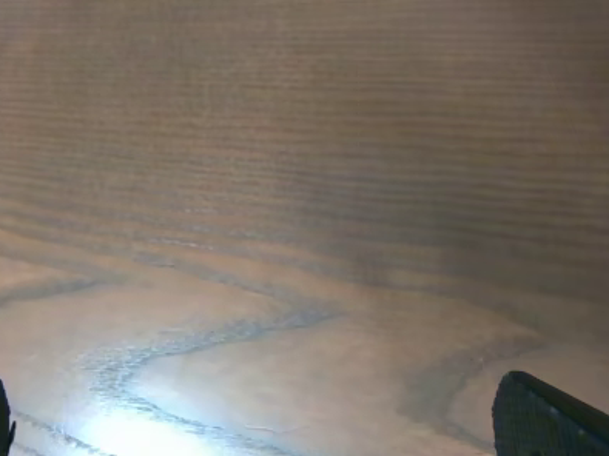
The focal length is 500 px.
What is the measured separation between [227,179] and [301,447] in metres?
0.124

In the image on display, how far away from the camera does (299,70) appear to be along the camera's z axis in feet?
0.801

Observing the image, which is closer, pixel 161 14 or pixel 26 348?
pixel 26 348

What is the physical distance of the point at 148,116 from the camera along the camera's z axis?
24.8 cm

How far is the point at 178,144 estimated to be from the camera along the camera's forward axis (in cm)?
24.3

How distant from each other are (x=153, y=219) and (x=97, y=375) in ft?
0.256

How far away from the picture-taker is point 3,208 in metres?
0.246

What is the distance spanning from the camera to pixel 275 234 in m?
0.230

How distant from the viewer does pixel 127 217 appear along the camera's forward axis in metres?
0.238

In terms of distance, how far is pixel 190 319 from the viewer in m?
0.226

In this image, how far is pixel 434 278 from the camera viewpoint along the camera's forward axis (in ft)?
0.721

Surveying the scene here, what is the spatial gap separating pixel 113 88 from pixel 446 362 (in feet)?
0.681

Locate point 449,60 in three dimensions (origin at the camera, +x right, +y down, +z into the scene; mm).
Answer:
(65, -76, 238)

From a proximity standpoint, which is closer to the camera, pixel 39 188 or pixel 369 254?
pixel 369 254

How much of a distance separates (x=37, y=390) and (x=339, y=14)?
0.769 feet

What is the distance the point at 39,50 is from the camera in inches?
10.31

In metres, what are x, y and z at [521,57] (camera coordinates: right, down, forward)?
(0.096, -0.076, 0.235)

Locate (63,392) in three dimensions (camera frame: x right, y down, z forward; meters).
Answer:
(-0.114, 0.078, 0.225)

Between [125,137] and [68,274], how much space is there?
0.245ft

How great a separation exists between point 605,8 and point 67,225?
0.880 feet
